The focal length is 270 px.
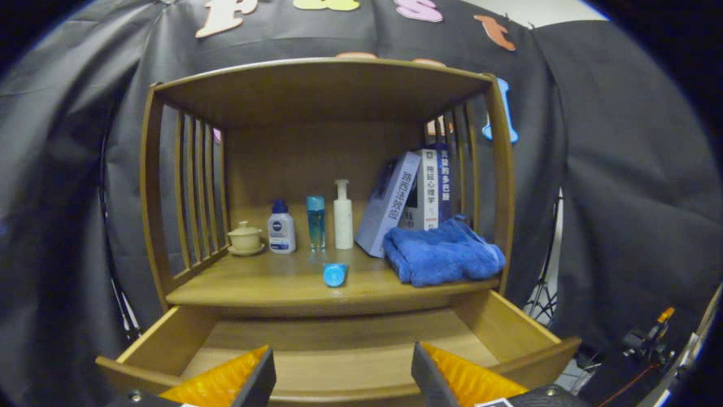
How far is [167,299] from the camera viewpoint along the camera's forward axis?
297 millimetres

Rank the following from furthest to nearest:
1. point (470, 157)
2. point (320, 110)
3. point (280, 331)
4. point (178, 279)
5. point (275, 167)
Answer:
point (275, 167) > point (320, 110) > point (470, 157) > point (280, 331) > point (178, 279)

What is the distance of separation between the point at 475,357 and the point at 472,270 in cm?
15.6

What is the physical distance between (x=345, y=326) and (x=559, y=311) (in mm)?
975

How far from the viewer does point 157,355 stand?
20.4 cm

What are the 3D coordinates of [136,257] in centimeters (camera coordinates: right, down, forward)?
(-64.5, 14.1, 54.8)

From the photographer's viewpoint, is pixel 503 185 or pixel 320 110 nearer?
pixel 503 185

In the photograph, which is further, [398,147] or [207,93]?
[398,147]

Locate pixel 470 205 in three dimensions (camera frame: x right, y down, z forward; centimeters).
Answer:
(21.0, -0.2, 48.8)

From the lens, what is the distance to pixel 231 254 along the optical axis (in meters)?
0.584

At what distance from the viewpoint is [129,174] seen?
1.793ft

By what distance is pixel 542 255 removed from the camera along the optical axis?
89.0 cm

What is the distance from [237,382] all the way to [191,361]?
327mm

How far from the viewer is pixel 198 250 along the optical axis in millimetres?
452

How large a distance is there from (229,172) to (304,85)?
363mm

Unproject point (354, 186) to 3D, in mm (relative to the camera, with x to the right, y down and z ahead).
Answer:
(-16, -50, 692)

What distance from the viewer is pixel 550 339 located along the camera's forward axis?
0.211m

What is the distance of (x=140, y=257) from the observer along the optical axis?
555 mm

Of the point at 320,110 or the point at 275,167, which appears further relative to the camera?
the point at 275,167

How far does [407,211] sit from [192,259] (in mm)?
493

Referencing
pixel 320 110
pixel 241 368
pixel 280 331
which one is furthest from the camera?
pixel 320 110

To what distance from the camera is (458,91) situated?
1.469ft

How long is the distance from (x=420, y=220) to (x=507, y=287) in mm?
641
